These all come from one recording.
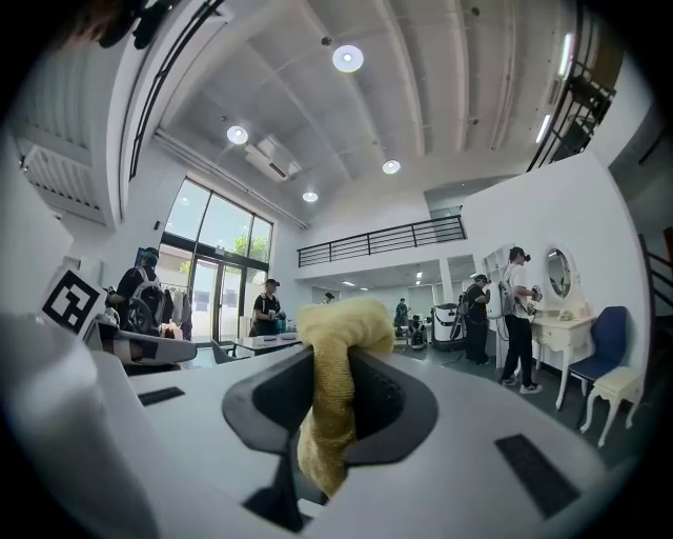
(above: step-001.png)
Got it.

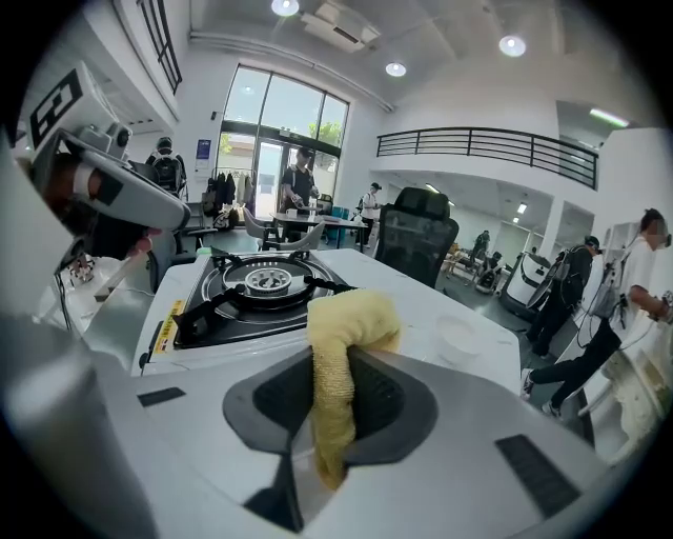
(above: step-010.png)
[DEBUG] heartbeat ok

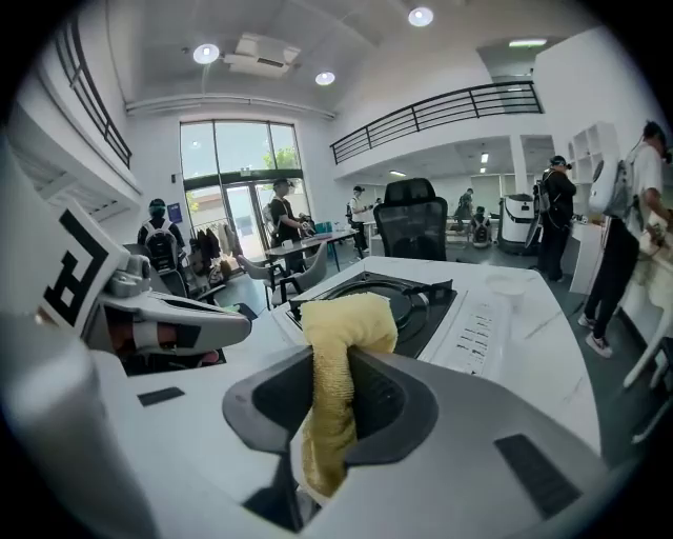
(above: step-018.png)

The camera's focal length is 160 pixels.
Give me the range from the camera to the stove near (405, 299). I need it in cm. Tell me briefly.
Measured from the camera, the stove near (405, 299) is 24cm away.
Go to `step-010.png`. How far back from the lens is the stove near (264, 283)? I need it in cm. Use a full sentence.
The z-distance from the camera to the stove near (264, 283) is 22cm.
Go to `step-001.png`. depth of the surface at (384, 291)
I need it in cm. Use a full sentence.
The surface at (384, 291) has a depth from the camera of 601cm.
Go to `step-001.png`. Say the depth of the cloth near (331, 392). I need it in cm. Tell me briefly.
From the lens, the cloth near (331, 392) is about 8cm away.
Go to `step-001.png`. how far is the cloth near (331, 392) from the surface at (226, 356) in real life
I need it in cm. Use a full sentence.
distance from the surface at (226, 356) to the cloth near (331, 392) is roughly 187cm
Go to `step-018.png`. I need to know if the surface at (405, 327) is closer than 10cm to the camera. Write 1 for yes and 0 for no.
0
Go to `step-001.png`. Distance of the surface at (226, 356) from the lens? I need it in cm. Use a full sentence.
Along the camera's viewing axis, the surface at (226, 356) is 132cm out.
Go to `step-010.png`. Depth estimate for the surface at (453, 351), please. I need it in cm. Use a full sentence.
Relative to the camera, the surface at (453, 351) sits at a depth of 24cm.
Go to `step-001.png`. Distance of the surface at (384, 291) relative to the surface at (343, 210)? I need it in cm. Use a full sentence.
The direct distance between the surface at (343, 210) and the surface at (384, 291) works out to 358cm.
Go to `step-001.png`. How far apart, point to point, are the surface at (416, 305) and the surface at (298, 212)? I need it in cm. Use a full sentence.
The real-world distance between the surface at (416, 305) and the surface at (298, 212) is approximately 597cm.
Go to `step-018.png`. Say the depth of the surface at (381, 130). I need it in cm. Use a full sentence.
The z-distance from the camera to the surface at (381, 130) is 367cm.
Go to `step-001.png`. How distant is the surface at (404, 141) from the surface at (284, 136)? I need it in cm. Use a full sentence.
Measured point to point, the surface at (284, 136) and the surface at (404, 141) are 387cm apart.
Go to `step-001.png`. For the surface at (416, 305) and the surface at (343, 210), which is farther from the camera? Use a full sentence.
In terms of distance to the camera, between the surface at (416, 305) and the surface at (343, 210) the larger belongs to the surface at (343, 210).
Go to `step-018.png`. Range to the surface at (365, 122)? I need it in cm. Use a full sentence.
The distance from the camera to the surface at (365, 122) comes out to 383cm.
